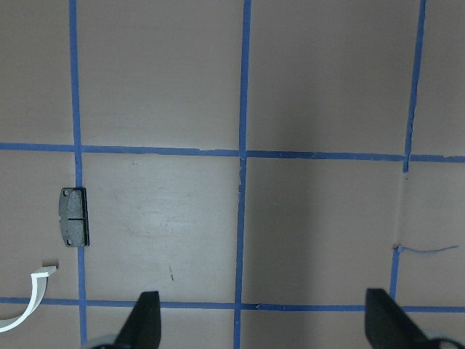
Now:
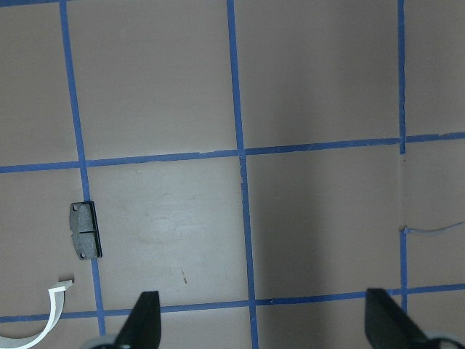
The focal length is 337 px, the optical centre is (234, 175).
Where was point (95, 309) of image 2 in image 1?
[77, 297]
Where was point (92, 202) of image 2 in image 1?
[84, 189]
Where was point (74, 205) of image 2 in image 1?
[65, 190]
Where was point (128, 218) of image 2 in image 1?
[120, 209]
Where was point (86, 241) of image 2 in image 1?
[74, 228]
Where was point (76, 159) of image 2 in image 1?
[71, 143]
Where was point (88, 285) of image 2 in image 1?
[72, 273]
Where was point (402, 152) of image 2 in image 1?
[405, 170]
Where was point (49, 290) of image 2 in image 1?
[32, 274]
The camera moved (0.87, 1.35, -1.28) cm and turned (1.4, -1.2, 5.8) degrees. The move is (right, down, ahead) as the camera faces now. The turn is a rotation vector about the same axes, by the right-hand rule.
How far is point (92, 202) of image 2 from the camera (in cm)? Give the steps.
Match in image 1: (84, 189)
Lens distortion: small
With the camera's turn undone = (84, 189) rotated by (-1.4, 1.2, -5.8) degrees = (95, 212)
Parallax in y = 212 − 202 = 10 px
Pixels from centre = 212 − 175 = 37 px
Depth = (focal length × move down − pixels from centre × move ahead) ÷ parallax = (337 × 1.35 − 37 × (-1.28)) ÷ 10 = (454.95 − (-47.36)) ÷ 10 = 502.31 ÷ 10 = 50.2 cm
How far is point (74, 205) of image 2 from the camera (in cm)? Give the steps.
Match in image 1: (65, 190)
Lens distortion: small
With the camera's turn undone = (65, 190) rotated by (-1.4, 1.2, -5.8) degrees = (76, 215)
Parallax in y = 215 − 205 = 10 px
Pixels from centre = 215 − 175 = 40 px
Depth = (focal length × move down − pixels from centre × move ahead) ÷ parallax = (337 × 1.35 − 40 × (-1.28)) ÷ 10 = (454.95 − (-51.2)) ÷ 10 = 506.15 ÷ 10 = 50.6 cm
